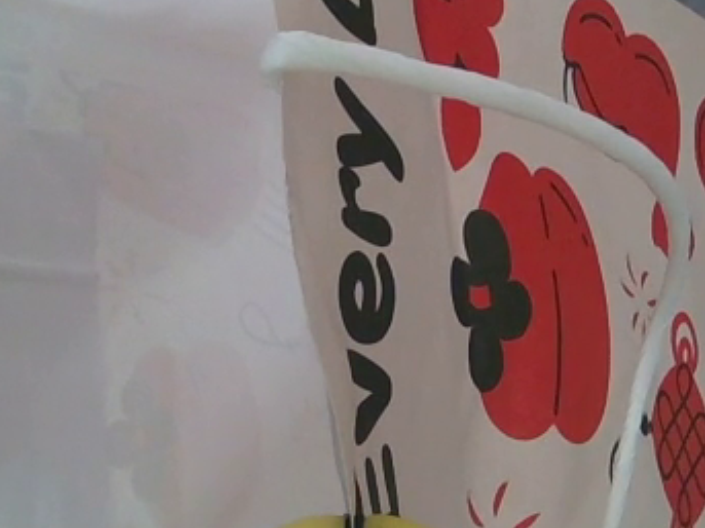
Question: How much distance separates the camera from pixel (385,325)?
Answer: around 4.4 inches

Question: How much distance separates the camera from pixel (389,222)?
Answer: around 4.6 inches

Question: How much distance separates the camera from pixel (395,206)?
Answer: around 4.6 inches

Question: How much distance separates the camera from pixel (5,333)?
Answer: around 8.7 inches

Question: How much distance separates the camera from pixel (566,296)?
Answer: around 6.0 inches

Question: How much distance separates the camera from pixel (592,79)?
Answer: around 7.0 inches

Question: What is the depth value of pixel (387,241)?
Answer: around 4.5 inches

